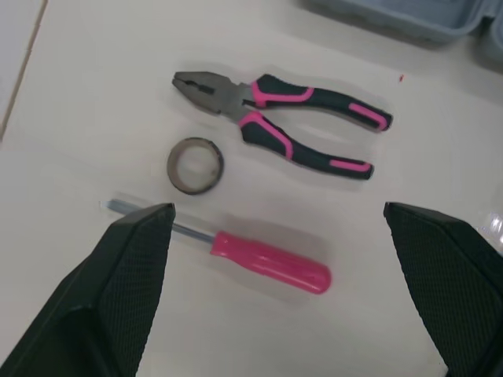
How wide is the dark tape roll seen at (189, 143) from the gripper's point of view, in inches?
1.6

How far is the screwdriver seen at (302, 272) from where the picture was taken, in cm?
20.1

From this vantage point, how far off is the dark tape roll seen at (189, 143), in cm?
22.2

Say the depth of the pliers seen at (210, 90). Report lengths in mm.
209

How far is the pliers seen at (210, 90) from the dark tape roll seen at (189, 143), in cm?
4.0

